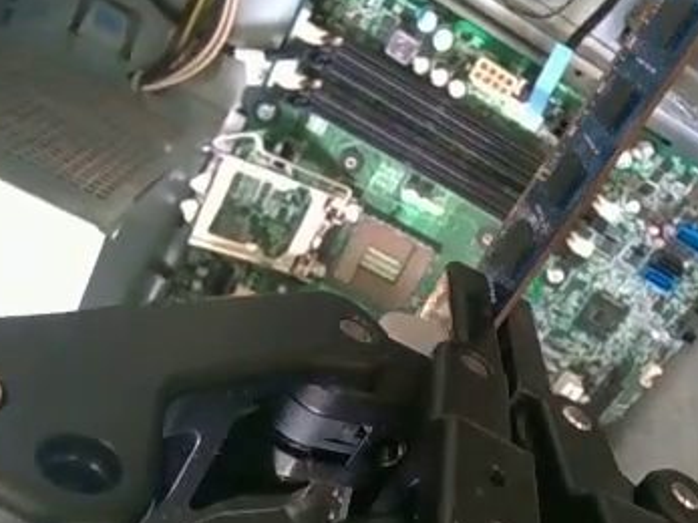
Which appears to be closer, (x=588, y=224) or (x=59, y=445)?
(x=59, y=445)

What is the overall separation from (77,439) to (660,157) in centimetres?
33.6

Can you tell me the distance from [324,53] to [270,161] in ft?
0.178

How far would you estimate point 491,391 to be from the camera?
0.115 meters

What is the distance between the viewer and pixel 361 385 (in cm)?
11.0

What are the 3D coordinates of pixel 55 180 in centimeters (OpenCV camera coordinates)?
(-8.9, -2.4, 25.9)

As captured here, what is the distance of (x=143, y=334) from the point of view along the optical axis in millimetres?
92

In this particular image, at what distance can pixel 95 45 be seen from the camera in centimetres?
37.5

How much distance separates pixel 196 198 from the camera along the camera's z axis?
36.9 centimetres

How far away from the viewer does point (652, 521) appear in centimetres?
8.9

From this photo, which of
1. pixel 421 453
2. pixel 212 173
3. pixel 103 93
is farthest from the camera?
pixel 212 173

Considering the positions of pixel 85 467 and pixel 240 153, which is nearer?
pixel 85 467

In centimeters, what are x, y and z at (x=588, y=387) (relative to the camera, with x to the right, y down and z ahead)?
(12.7, 6.6, 40.6)

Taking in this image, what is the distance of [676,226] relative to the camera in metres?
0.365

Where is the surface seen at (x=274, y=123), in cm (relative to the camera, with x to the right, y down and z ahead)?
(-3.2, -6.1, 37.3)

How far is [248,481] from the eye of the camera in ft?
0.340

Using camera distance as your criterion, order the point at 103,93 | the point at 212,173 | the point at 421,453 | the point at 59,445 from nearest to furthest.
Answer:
the point at 59,445 → the point at 421,453 → the point at 103,93 → the point at 212,173

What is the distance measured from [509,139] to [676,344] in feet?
0.465

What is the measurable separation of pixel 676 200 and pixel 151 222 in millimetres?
234

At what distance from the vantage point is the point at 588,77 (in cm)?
35.7

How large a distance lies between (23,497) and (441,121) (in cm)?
30.9

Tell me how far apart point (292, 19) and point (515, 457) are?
0.990ft

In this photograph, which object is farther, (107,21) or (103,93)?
(107,21)
